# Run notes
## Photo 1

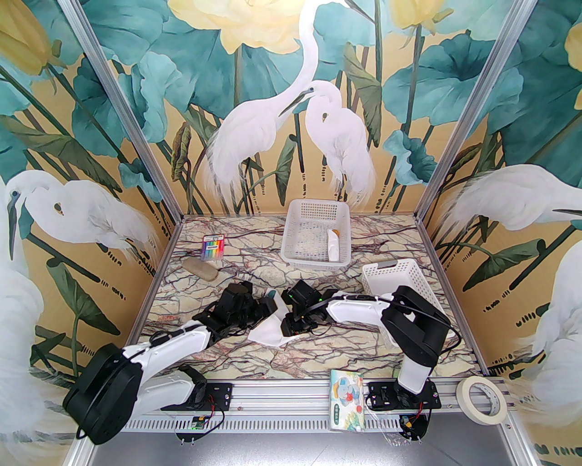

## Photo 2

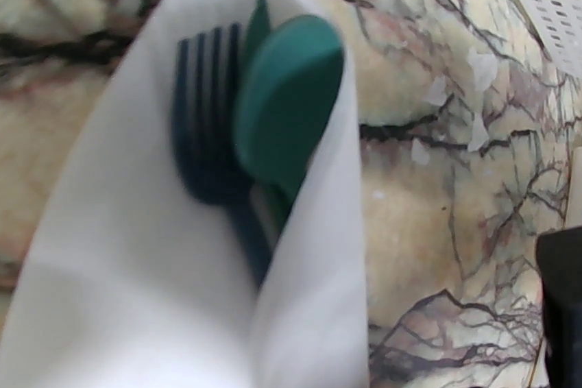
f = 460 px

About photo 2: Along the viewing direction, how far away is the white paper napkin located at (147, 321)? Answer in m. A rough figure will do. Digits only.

0.11

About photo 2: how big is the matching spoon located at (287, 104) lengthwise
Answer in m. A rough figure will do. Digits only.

0.05

